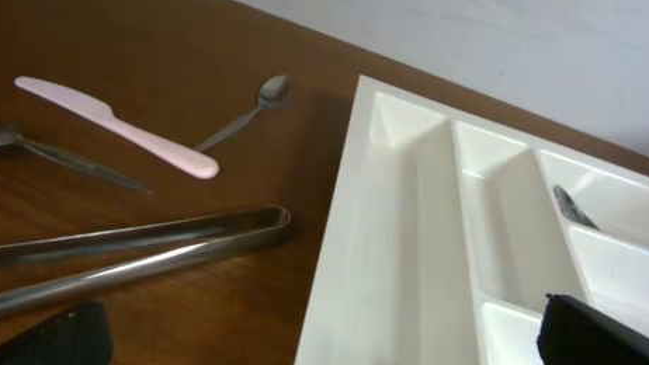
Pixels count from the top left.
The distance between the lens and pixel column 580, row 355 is 8.3 cm.
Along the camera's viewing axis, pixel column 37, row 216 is 27.5 cm out.
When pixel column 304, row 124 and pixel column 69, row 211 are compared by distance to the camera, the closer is pixel column 69, row 211.
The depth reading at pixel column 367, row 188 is 37.9 cm.
